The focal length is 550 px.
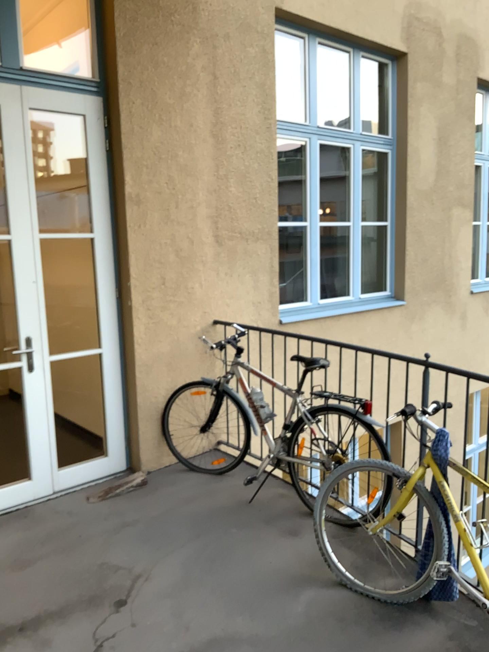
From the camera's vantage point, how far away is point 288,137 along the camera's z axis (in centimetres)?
480

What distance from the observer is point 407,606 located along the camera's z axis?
240 centimetres

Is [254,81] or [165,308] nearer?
[165,308]

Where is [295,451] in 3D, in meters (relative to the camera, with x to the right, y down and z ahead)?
(0.34, 0.85, 3.53)

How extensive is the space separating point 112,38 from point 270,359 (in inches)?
97.6

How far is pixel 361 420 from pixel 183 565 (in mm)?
1190

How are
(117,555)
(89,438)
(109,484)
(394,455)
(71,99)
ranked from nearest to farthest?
(394,455)
(117,555)
(71,99)
(109,484)
(89,438)

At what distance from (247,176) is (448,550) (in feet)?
9.90

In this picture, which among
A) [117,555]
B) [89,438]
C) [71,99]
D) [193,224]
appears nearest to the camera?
[117,555]

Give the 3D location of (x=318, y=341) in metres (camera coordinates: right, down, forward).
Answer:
(0.44, 0.13, 3.18)

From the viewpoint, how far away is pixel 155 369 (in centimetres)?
392

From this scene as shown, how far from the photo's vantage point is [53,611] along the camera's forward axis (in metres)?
2.44

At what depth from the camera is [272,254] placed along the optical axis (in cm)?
448

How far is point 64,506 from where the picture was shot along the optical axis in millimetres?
3455

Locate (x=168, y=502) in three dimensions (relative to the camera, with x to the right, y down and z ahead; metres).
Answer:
(-0.48, 1.16, 3.47)

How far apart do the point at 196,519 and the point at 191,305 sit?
1.54 m

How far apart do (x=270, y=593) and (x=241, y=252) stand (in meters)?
2.56

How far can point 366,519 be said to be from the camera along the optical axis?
253 cm

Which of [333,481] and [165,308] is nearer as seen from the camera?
[333,481]

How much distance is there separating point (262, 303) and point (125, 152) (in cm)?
161

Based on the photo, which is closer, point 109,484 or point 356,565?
point 356,565

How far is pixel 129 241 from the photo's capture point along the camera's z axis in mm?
3689

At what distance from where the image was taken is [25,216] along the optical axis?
3359 mm
